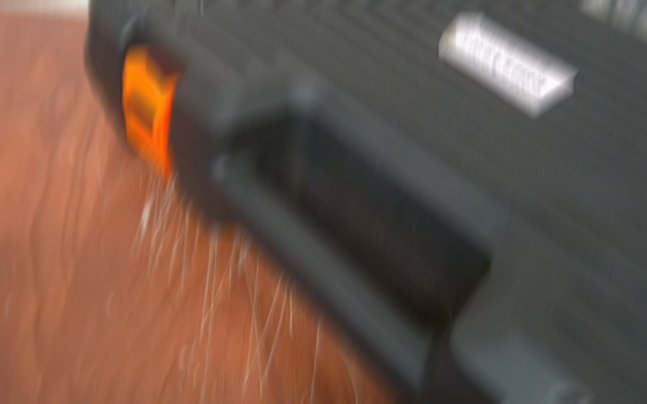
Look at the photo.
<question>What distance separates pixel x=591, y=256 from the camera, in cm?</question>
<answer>17.7 cm</answer>
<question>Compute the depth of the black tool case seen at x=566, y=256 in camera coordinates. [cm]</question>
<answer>17.5 cm</answer>
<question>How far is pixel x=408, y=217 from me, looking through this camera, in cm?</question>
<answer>20.2 cm</answer>
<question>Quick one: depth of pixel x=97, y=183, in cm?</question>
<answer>26.6 cm</answer>
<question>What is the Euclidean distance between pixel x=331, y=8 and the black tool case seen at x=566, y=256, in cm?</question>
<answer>17.1 cm</answer>
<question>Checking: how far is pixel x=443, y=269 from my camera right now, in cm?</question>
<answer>19.9 cm</answer>
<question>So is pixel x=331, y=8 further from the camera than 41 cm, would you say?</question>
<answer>no</answer>
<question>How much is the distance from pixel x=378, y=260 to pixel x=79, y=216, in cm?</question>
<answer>15.5 cm</answer>
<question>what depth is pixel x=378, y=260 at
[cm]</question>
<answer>22.0 cm</answer>
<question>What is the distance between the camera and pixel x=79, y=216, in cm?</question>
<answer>24.8 cm</answer>
